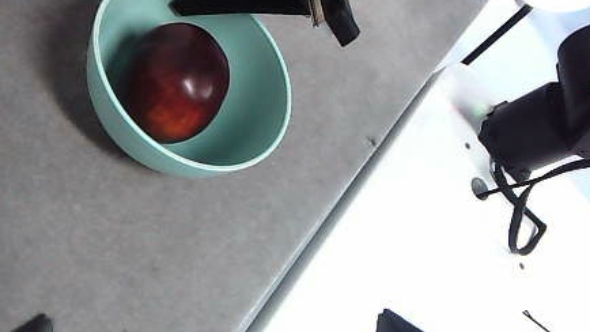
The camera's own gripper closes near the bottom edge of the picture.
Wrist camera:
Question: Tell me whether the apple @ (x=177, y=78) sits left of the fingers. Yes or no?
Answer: Yes.

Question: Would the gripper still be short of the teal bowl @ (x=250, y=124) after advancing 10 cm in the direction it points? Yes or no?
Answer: Yes.

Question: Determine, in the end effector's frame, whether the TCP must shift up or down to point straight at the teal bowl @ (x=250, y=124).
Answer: Down.

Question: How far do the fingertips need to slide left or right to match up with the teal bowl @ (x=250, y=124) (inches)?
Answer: 0.7 in right.

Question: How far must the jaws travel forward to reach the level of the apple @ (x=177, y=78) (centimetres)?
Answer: About 21.2 cm.

